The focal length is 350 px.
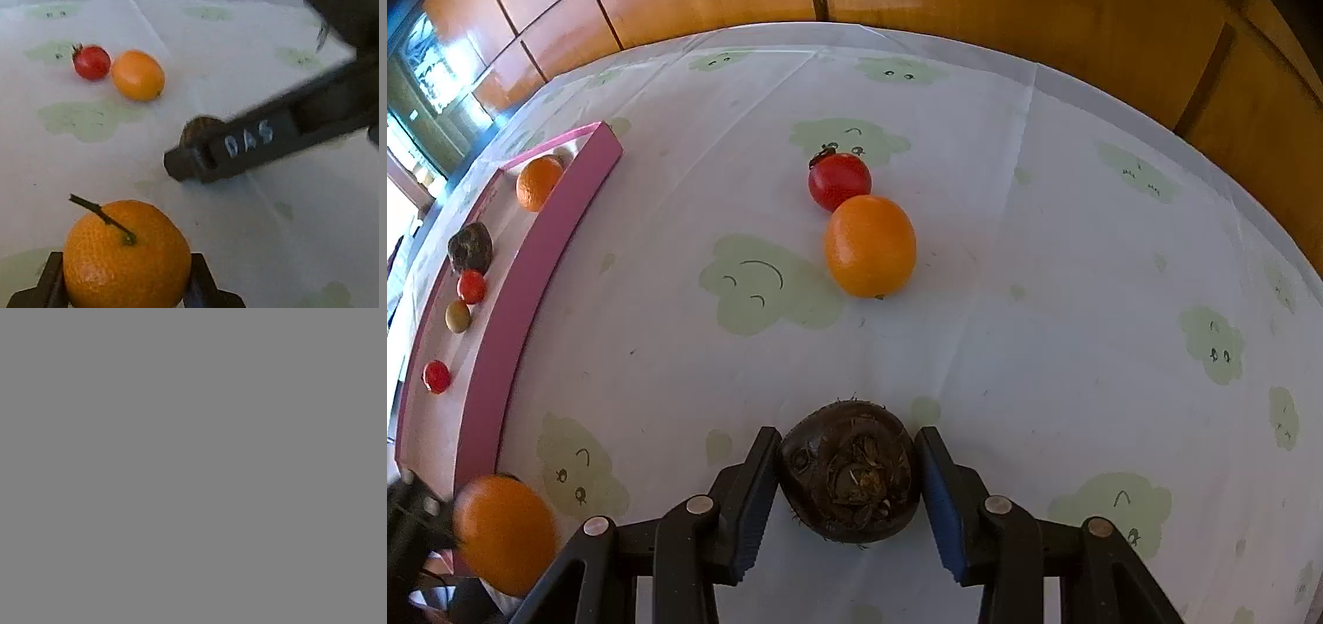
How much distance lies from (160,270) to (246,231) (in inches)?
3.81

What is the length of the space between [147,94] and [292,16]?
0.325 meters

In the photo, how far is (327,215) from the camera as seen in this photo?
20.4cm

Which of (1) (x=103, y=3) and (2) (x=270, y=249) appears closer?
(2) (x=270, y=249)

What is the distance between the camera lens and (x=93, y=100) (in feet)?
0.785

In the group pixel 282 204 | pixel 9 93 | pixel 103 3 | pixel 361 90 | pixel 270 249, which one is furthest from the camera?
pixel 103 3

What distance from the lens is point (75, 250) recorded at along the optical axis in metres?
0.097

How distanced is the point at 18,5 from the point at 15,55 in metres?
0.124

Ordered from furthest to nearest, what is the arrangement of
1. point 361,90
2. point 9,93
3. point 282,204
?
point 9,93 → point 282,204 → point 361,90

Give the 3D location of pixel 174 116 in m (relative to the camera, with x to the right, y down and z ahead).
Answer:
(-0.010, -0.026, 0.242)

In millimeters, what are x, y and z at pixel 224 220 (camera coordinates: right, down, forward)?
(19, 35, 186)

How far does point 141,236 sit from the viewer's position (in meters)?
0.099

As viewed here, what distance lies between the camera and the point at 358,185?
0.232 m

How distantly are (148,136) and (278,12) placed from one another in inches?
13.46

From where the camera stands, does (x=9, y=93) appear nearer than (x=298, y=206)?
No

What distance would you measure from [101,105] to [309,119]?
0.171 metres

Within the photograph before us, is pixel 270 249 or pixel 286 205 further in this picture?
pixel 286 205

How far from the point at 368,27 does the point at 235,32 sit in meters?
0.302

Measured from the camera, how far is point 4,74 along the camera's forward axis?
0.798 ft

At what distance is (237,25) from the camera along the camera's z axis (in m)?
0.390

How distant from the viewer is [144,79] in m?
0.234

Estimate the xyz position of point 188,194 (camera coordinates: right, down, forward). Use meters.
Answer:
(0.000, 0.022, 0.194)

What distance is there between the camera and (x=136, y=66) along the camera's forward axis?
235 millimetres
